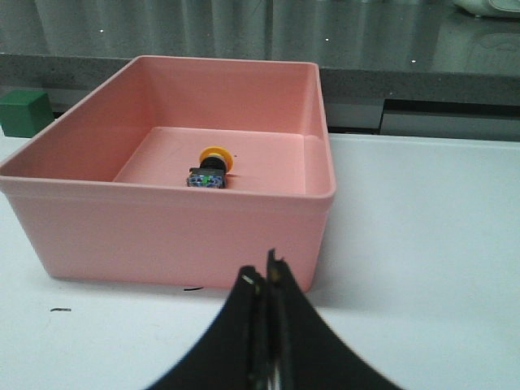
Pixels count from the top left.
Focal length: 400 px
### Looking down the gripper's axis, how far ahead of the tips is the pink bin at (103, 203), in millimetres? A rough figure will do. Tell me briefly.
Still 159 millimetres.

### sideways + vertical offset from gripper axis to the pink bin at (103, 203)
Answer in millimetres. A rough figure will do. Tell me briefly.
Shift 111 millimetres left and 39 millimetres down.

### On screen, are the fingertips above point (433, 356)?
Yes.

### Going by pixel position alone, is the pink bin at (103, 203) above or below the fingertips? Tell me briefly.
In the photo, the pink bin at (103, 203) is above the fingertips.

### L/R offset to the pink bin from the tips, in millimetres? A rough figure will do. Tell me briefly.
My estimate is 111 millimetres left.

